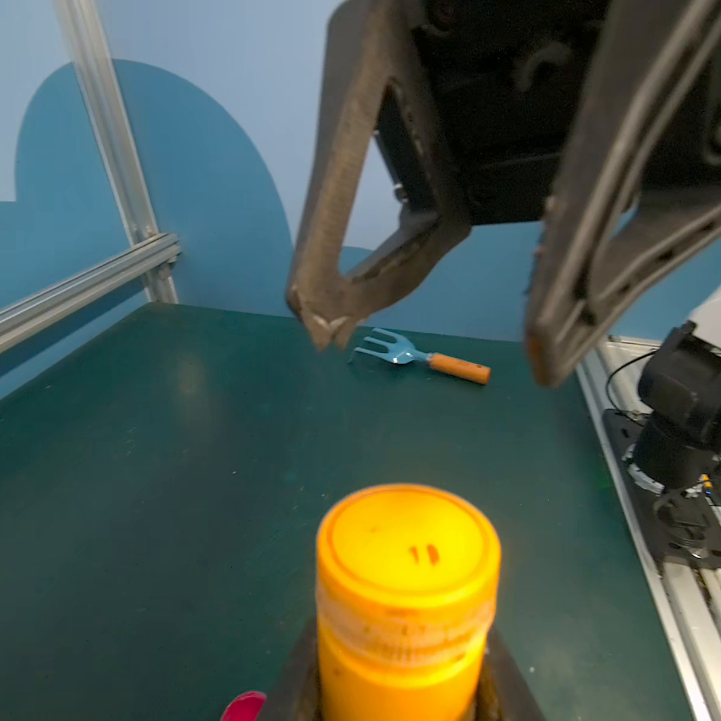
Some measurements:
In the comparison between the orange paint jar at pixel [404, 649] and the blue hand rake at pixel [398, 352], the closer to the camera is the orange paint jar.
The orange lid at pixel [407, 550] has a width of 29 millimetres.
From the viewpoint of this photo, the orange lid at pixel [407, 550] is 68 millimetres away.
